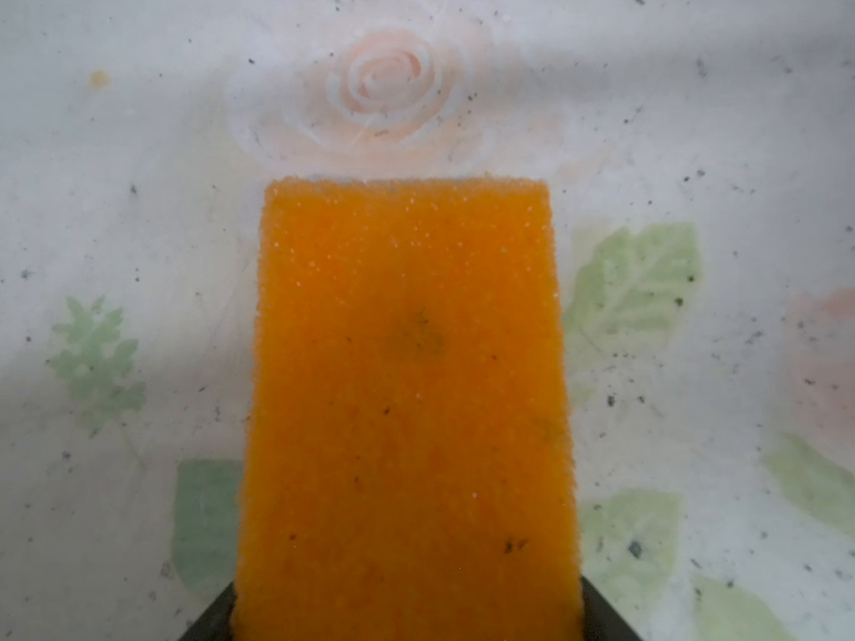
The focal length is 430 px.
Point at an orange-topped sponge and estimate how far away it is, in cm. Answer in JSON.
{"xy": [407, 618], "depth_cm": 7.7}
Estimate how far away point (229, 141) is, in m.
0.126
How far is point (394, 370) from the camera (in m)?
0.089
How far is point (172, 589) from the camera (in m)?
0.100
